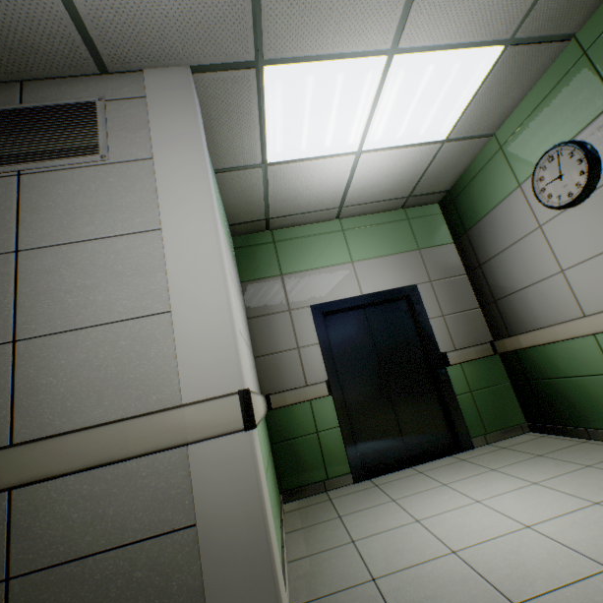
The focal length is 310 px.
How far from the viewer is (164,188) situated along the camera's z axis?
1.82 m

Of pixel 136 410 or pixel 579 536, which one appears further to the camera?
pixel 579 536

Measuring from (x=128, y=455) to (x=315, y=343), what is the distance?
2.75 metres

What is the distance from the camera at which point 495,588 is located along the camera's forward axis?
149 cm

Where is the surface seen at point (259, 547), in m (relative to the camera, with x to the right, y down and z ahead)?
(-0.18, 1.04, 1.34)

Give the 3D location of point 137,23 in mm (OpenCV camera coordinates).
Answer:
(-951, -1612, 1824)

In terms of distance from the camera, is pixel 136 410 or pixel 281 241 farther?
pixel 281 241

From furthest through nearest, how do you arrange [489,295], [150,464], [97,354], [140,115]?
[489,295], [140,115], [97,354], [150,464]

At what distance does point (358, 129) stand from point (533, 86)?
170cm

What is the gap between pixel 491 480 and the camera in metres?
2.70

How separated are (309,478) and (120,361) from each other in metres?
2.77

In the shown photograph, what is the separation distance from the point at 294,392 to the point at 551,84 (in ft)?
12.9

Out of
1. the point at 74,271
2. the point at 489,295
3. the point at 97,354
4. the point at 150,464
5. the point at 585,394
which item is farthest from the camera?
the point at 489,295

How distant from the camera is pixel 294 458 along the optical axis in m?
3.57

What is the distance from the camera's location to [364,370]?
402 cm

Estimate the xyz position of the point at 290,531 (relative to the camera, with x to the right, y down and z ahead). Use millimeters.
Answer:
(-91, 1947, 2672)

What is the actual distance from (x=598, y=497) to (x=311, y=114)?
11.4ft

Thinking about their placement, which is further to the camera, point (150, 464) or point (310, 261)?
point (310, 261)

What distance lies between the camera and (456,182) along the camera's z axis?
13.9 feet

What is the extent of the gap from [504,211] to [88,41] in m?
4.00

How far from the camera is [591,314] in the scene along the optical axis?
2.80 metres

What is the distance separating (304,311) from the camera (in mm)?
4082

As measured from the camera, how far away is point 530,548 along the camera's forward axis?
5.61 feet
